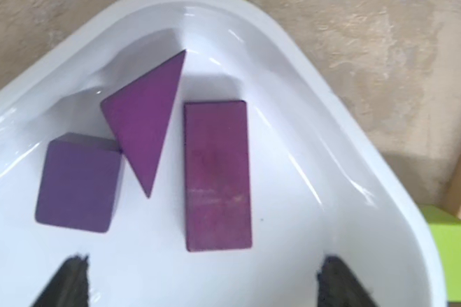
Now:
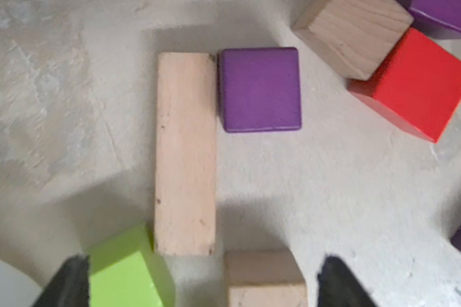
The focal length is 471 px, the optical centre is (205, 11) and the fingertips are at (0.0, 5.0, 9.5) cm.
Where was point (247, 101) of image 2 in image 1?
out of view
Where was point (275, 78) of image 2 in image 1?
out of view
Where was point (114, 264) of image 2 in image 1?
[444, 224]
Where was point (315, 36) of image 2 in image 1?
out of view
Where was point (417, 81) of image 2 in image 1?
out of view
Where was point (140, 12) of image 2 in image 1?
out of view
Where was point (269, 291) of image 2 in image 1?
out of view
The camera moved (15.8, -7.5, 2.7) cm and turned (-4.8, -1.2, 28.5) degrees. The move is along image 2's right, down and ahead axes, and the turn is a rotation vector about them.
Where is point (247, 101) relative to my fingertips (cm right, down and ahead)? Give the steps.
In image 1: out of view, so can't triangulate
Depth: about 17.2 cm
Right of the camera: about 1.5 cm
Down from the camera: about 3.1 cm
Offset = (right, down, depth) - fingertips = (1.5, 3.1, 17.2) - (0.0, 5.0, 9.5) = (1.5, -1.9, 7.7) cm
Between the fingers? no
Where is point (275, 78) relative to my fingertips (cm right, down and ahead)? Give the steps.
In image 1: out of view, so can't triangulate
Depth: about 17.1 cm
Right of the camera = (x - centre x) * depth / focal length = (275 - 205) * 17.1 / 471 = 2.5 cm
Down from the camera = (y - centre y) * depth / focal length = (78 - 11) * 17.1 / 471 = 2.4 cm
Offset = (right, down, depth) - fingertips = (2.5, 2.4, 17.1) - (0.0, 5.0, 9.5) = (2.5, -2.6, 7.6) cm
Between the fingers? no
